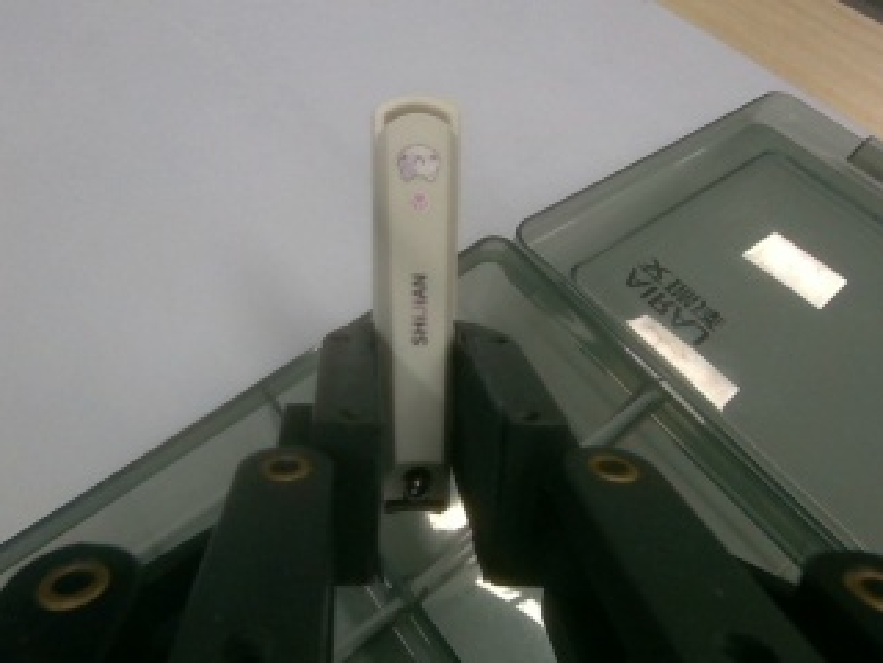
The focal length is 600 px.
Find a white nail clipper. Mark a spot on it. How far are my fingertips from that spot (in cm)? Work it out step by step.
Where the fingertips would meet: at (405, 366), depth ≈ 11.2 cm
White nail clipper: at (418, 128), depth ≈ 8.5 cm
Ahead = object depth - fingertip depth = 8.5 - 11.2 = -2.7 cm
Right of the fingertips ≈ 0.0 cm
Down from the fingertips ≈ -3.5 cm
Total distance = sqrt(ahead^2 + right^2 + down^2) = sqrt((-2.7)^2 + 0.0^2 + (-3.5)^2) = 4.4 cm
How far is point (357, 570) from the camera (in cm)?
7.4
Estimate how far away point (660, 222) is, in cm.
17.9
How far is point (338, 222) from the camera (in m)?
0.195
